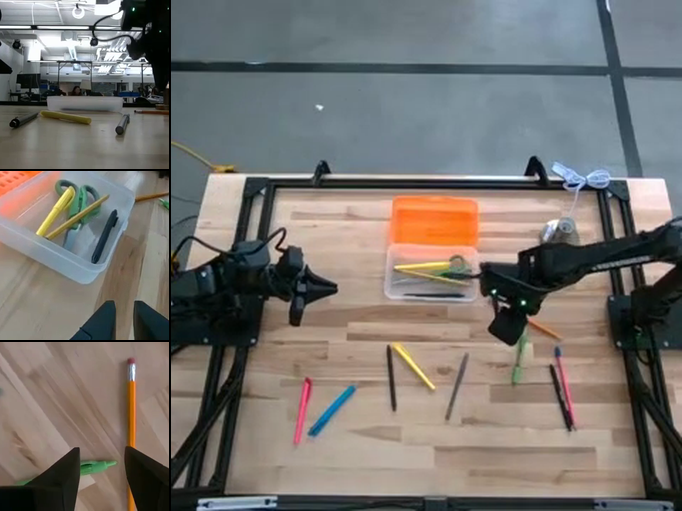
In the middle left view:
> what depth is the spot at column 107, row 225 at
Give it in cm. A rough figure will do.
34 centimeters.
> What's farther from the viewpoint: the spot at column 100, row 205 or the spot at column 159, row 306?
The spot at column 100, row 205.
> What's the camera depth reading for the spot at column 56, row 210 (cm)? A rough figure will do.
31 centimeters.
